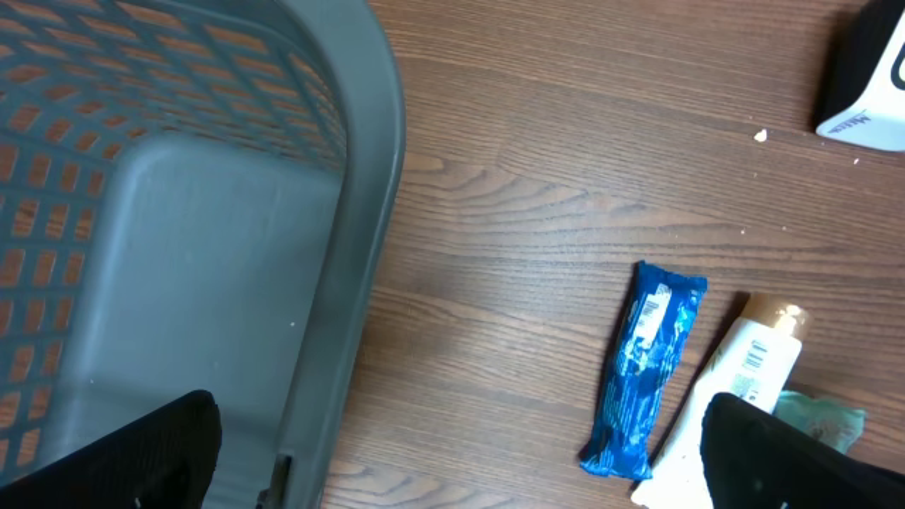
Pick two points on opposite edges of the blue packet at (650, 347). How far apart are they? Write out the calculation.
True size ≈ 17.8 cm
Endpoints: (613, 474), (673, 273)
Apparent size = √((673 - 613)² + (474 - 273)²) = 210 px
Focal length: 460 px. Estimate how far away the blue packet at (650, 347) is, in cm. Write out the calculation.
Distance from the camera = focal length · true size / apparent size = 460 · 17.8 / 210 = 39.0 cm
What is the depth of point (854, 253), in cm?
41.2
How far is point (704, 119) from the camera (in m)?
0.414
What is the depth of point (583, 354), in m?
0.413
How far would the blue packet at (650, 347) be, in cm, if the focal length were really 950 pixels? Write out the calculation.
Distance from the camera = focal length · true size / apparent size = 950 · 17.8 / 210 = 80.5 cm
